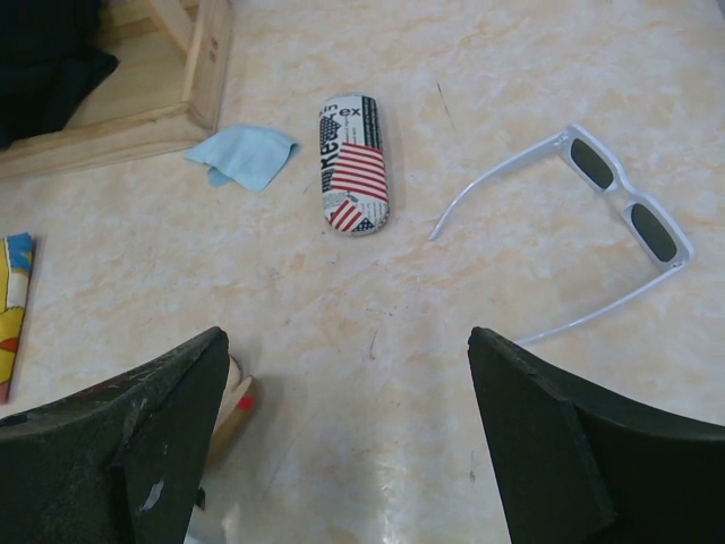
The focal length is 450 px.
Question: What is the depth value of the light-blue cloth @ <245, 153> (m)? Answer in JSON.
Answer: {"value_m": 0.487}

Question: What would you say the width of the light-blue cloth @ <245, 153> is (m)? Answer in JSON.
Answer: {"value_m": 0.088}

